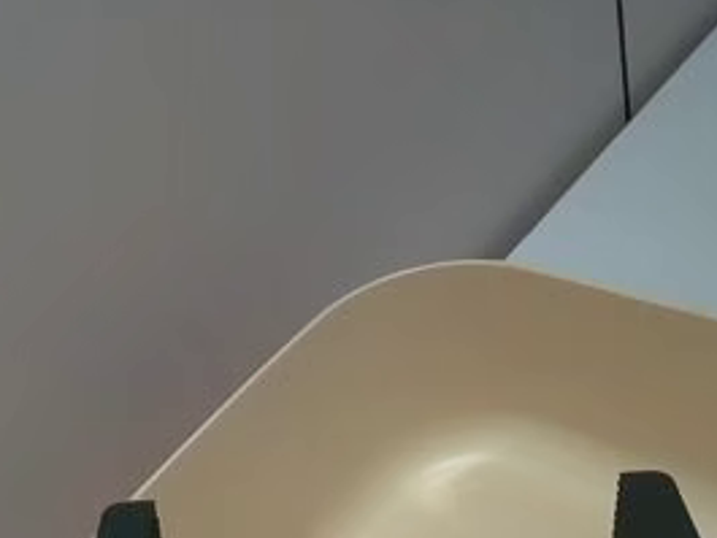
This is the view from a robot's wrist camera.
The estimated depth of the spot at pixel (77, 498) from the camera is 0.31 m.
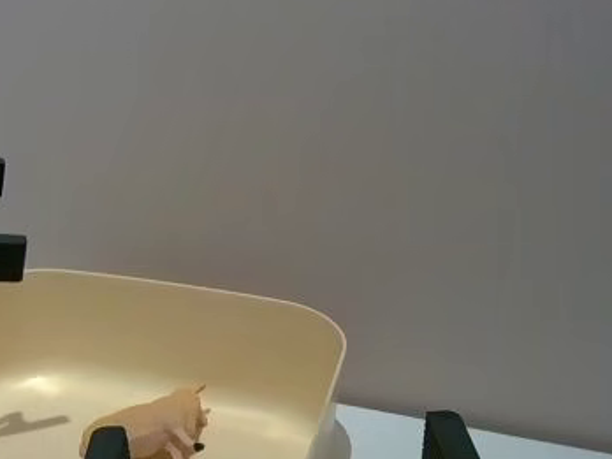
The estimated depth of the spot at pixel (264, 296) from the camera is 0.46 m.
